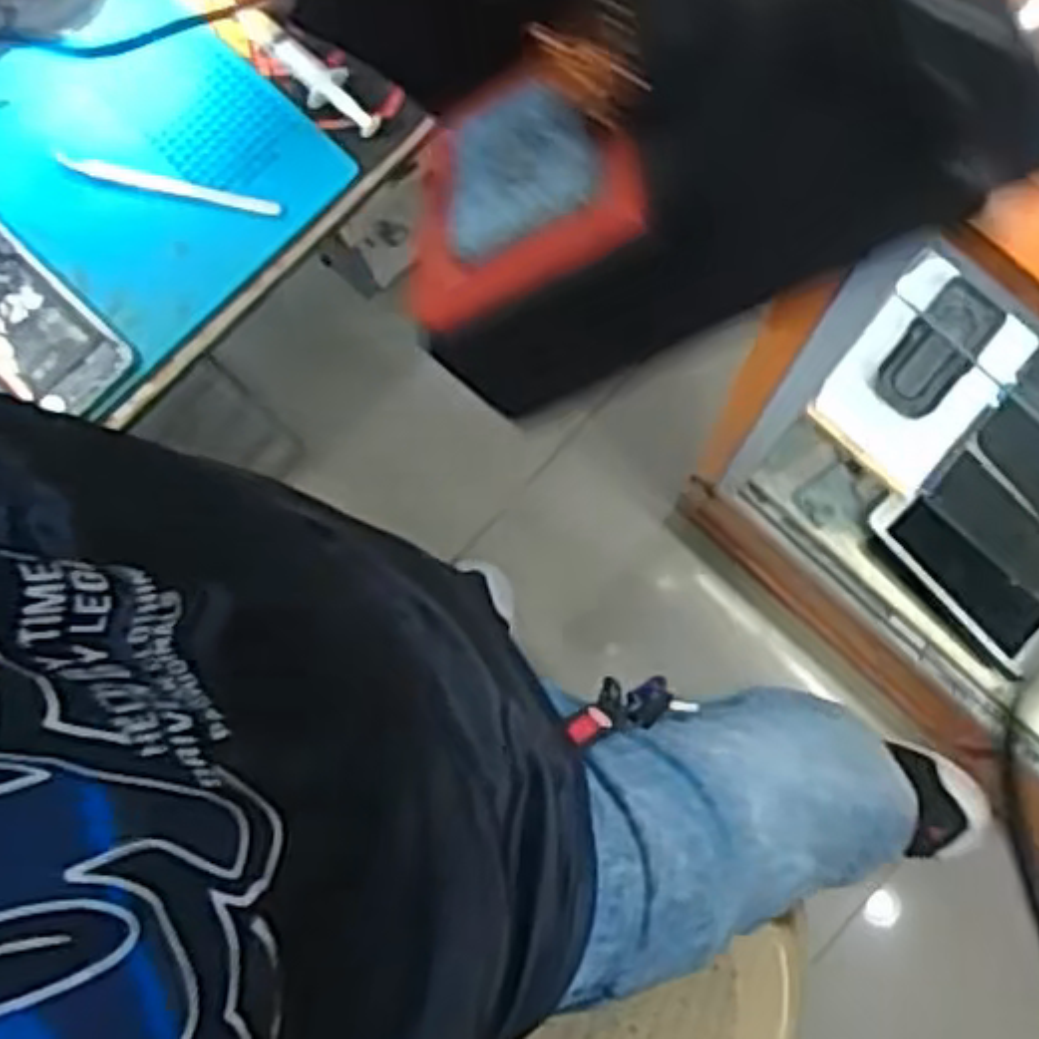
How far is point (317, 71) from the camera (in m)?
0.867
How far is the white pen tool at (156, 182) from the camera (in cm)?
86.2
